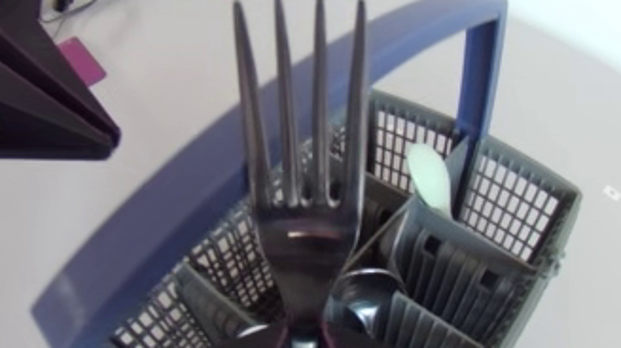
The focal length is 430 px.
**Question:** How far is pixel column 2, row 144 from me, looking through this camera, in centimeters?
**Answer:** Approx. 14.2 cm.

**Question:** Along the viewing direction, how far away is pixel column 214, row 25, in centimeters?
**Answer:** Approx. 65.2 cm.

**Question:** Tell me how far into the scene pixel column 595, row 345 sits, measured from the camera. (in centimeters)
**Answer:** Approx. 24.8 cm.

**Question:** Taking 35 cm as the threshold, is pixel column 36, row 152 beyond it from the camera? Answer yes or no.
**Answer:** No.

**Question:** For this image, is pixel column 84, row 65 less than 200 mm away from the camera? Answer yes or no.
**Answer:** No.

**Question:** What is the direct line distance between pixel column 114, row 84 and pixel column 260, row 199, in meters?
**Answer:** Approx. 0.555 m.

